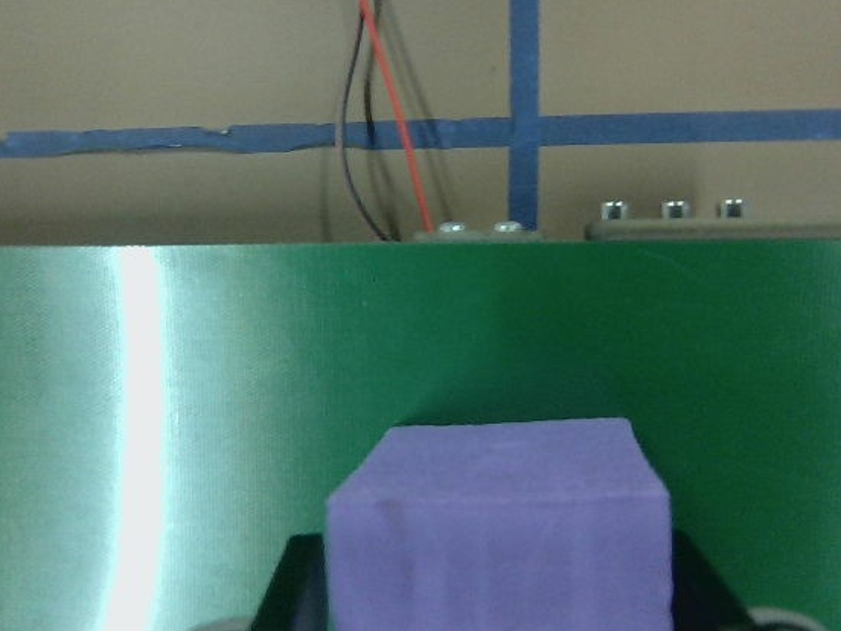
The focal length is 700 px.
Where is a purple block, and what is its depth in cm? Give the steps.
Position in the image: (505, 546)
Endpoints: (328, 545), (669, 545)
Apparent size = 669 − 328 = 341 px
True size ≈ 6.5 cm
Depth = focal length × true size ÷ apparent size = 700 × 6.5 ÷ 341 = 13.3 cm
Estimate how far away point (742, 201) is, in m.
0.231
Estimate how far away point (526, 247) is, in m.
0.174
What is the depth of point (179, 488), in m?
0.191
